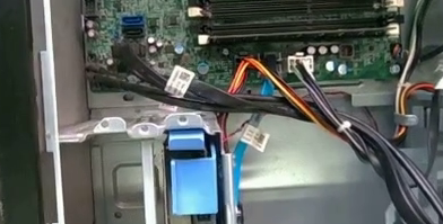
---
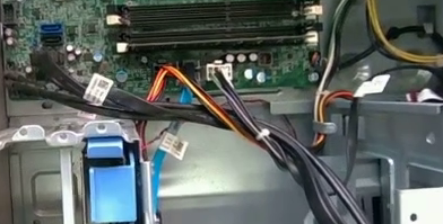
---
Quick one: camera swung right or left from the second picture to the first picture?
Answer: Left
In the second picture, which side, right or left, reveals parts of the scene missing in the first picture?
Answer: Right
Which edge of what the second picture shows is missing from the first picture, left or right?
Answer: Right
